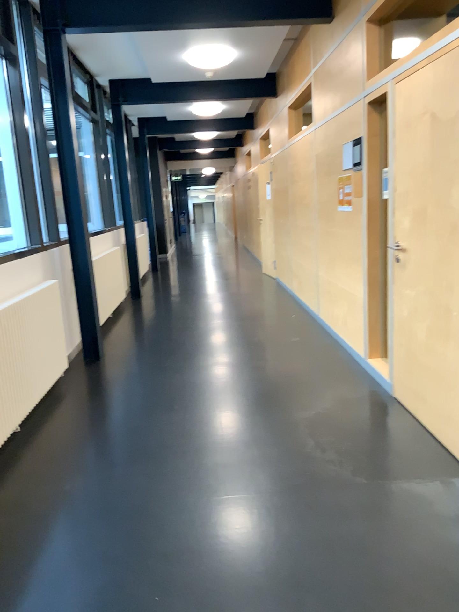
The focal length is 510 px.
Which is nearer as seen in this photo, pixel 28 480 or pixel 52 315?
pixel 28 480

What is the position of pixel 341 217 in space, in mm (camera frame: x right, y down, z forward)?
(963, -694, 4316)

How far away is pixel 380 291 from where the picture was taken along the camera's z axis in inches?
152

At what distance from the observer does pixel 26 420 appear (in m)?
3.40

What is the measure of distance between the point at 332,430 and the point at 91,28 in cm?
367

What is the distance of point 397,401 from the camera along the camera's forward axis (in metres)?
3.37

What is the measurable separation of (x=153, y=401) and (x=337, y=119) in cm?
266

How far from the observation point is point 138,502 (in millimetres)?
2420

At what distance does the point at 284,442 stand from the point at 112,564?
1226 millimetres

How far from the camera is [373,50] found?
3.57 m

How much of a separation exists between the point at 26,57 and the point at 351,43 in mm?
2515

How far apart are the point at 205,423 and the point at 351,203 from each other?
2.15 m

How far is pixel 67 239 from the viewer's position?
15.2 feet

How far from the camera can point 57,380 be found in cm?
415

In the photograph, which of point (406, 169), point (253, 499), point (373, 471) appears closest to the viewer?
point (253, 499)

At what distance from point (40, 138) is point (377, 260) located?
2940 millimetres

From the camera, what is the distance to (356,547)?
2.02 metres

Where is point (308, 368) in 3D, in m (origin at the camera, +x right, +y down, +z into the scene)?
(0.65, 0.56, 4.14)

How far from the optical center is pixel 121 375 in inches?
167

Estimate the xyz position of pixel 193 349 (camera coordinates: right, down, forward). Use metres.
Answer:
(-0.33, 0.47, 4.82)

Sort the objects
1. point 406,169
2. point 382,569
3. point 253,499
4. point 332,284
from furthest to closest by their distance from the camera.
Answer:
point 332,284 → point 406,169 → point 253,499 → point 382,569

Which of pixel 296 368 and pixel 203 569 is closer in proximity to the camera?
pixel 203 569

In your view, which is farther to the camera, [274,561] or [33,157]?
[33,157]
